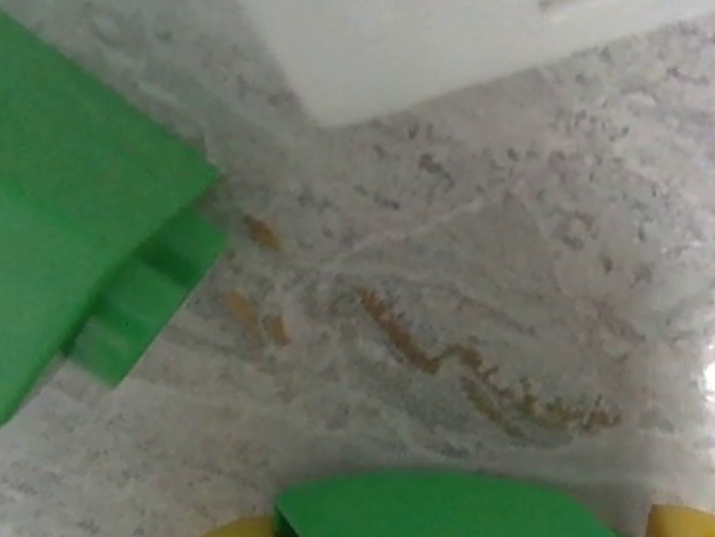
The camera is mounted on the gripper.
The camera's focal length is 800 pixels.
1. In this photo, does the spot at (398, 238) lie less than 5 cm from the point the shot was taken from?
no
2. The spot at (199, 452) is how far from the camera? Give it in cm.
9.5 cm
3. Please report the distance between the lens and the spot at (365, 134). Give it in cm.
8.2 cm
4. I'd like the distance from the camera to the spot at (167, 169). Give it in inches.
2.9 in
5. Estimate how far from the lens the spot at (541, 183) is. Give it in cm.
8.2 cm
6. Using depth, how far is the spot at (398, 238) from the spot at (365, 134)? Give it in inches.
0.5 in
